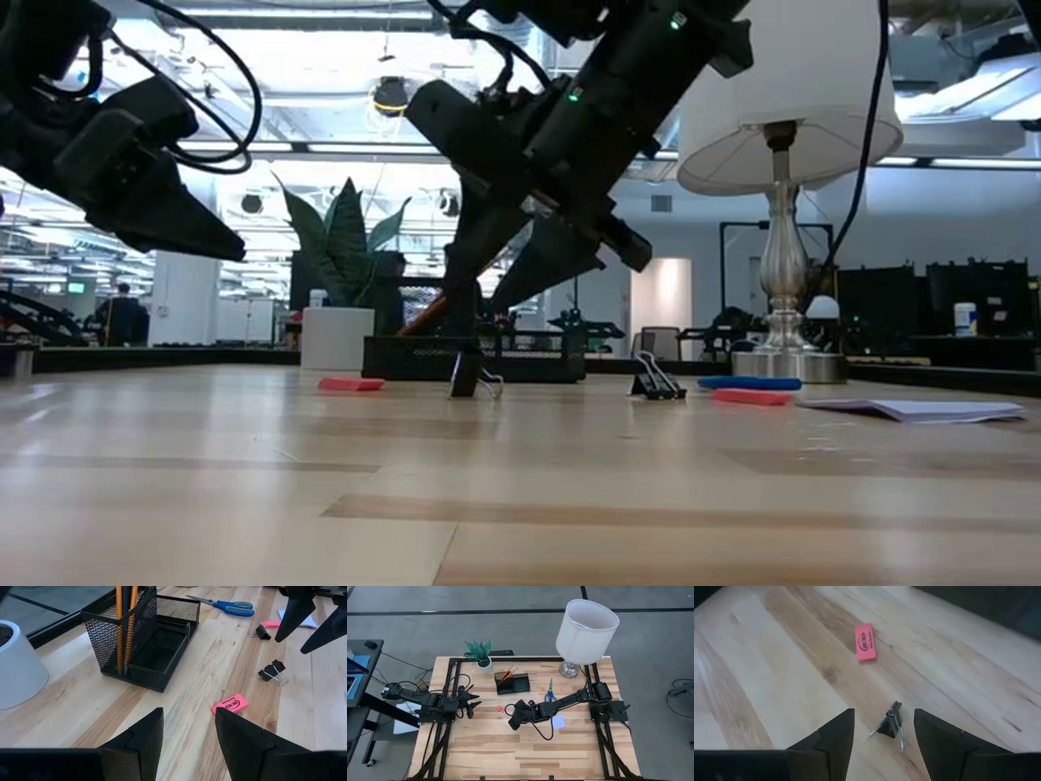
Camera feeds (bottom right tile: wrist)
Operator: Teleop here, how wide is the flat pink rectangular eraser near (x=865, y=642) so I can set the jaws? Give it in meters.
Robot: 0.021 meters
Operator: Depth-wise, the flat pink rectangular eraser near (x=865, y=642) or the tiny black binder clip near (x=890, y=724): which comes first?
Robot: the tiny black binder clip
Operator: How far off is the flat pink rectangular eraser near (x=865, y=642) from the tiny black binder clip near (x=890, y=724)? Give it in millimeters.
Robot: 100 millimeters
